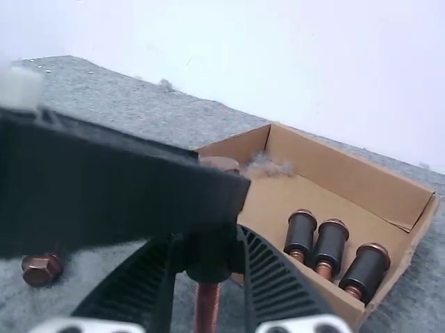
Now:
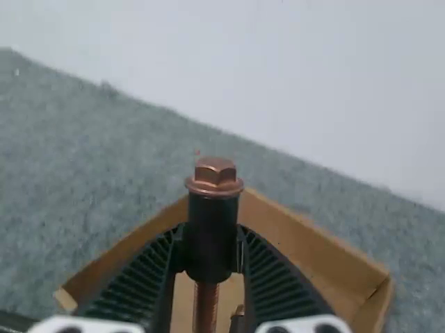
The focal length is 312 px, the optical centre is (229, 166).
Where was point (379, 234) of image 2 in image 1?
hidden
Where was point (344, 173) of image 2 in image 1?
[384, 152]
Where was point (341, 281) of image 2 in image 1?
[391, 211]
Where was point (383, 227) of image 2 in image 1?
hidden
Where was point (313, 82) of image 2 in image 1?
[354, 64]
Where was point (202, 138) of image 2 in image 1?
[249, 122]
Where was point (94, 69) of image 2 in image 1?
[155, 70]
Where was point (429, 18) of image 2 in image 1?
out of view
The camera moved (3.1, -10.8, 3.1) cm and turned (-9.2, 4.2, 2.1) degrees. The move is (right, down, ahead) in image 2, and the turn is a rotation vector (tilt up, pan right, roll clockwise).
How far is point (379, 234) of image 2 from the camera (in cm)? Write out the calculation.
Match in image 1: hidden, so can't triangulate
Depth by eye ≈ 34.6 cm
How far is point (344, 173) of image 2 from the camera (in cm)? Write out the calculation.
Match in image 1: (384, 152)
Lens distortion: small
With the camera's turn undone = (384, 152) rotated by (9.2, -4.2, -2.1) degrees = (358, 97)
Shift in y = 97 - 173 = -76 px
Pixels from centre = 97 - 166 = -69 px
Depth = (focal length · move down - pixels from centre · move ahead) / shift = (312 · (-10.8) - (-69) · 3.1) / (-76) = (-3369.6 - (-213.9)) / (-76) = -3155.7 / (-76) = 41.5 cm
